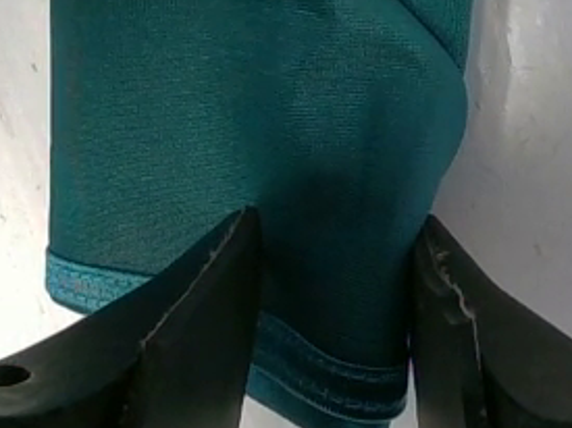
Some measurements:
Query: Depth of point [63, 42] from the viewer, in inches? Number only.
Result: 6.3
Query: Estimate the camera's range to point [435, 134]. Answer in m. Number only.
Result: 0.130
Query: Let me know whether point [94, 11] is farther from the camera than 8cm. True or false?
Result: true
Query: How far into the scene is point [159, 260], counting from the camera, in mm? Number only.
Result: 167
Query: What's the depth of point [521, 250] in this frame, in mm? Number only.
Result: 141
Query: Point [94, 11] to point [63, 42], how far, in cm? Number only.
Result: 1.1
